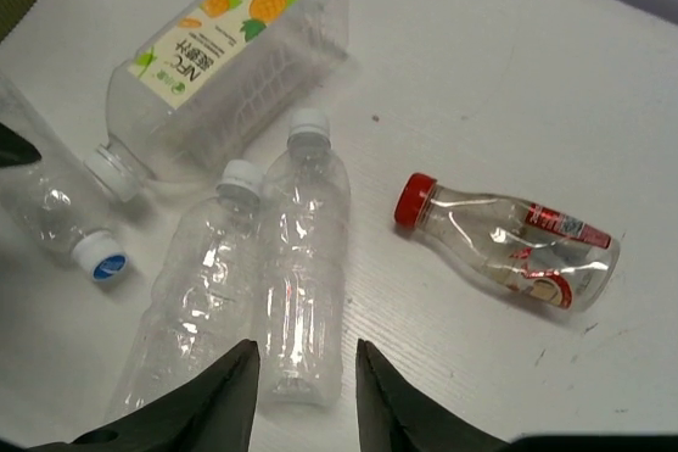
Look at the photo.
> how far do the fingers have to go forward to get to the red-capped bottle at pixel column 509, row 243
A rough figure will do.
about 16 cm
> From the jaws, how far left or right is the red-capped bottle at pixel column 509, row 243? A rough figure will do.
13 cm right
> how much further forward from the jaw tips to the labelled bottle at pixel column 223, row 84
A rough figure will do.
about 24 cm
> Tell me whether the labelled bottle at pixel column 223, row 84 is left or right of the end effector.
left
